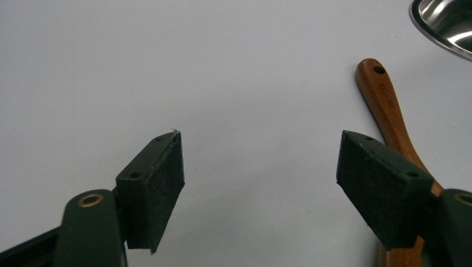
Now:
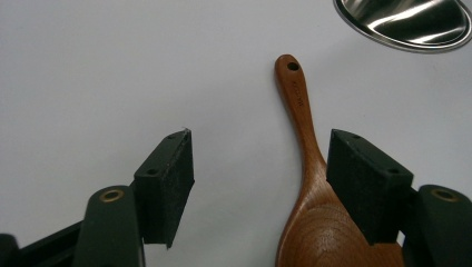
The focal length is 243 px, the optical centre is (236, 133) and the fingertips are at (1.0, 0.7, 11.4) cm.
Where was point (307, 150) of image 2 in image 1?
[404, 151]
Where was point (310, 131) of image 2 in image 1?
[404, 133]
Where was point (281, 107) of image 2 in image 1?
[365, 108]
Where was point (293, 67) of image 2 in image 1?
[379, 70]
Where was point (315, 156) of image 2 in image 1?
[414, 157]
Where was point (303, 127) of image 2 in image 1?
[396, 128]
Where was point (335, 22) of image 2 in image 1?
[412, 34]
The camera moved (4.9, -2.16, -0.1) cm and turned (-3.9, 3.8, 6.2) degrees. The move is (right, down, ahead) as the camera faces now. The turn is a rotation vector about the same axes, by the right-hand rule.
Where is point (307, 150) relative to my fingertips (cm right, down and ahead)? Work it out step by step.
In image 1: (404, 151)
Lens distortion: small
With the camera's turn undone = (404, 151) rotated by (3.9, -3.8, -6.2) degrees = (381, 117)
Disparity in x = 381 - 307 = 74 px
Pixels from centre = 381 - 236 = 145 px
Depth = (focal length * move right - pixels from centre * move ahead) / disparity = (243 * 4.9 - 145 * (-0.1)) / 74 = (1190.7 - (-14.5)) / 74 = 1205.2 / 74 = 16.3 cm
Right of the camera = (x - centre x) * depth / focal length = (307 - 236) * 16.3 / 243 = 4.8 cm
Down from the camera = (y - centre y) * depth / focal length = (150 - 133) * 16.3 / 243 = 1.1 cm
From the fingertips = (right, down, depth) - fingertips = (4.8, 1.1, 16.3) - (1.0, 0.7, 11.4) = (3.8, 0.4, 4.9) cm
Is that point where the fingertips would close? no
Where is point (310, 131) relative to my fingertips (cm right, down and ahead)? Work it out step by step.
In image 1: (404, 133)
Lens distortion: small
With the camera's turn undone = (404, 133) rotated by (3.9, -3.8, -6.2) degrees = (380, 100)
Disparity in x = 380 - 310 = 70 px
Pixels from centre = 380 - 236 = 144 px
Depth = (focal length * move right - pixels from centre * move ahead) / disparity = (243 * 4.9 - 144 * (-0.1)) / 70 = (1190.7 - (-14.4)) / 70 = 1205.1 / 70 = 17.2 cm
Right of the camera = (x - centre x) * depth / focal length = (310 - 236) * 17.2 / 243 = 5.2 cm
Down from the camera = (y - centre y) * depth / focal length = (131 - 133) * 17.2 / 243 = -0.1 cm
From the fingertips = (right, down, depth) - fingertips = (5.2, -0.1, 17.2) - (1.0, 0.7, 11.4) = (4.2, -0.8, 5.8) cm
Is that point where the fingertips would close? no
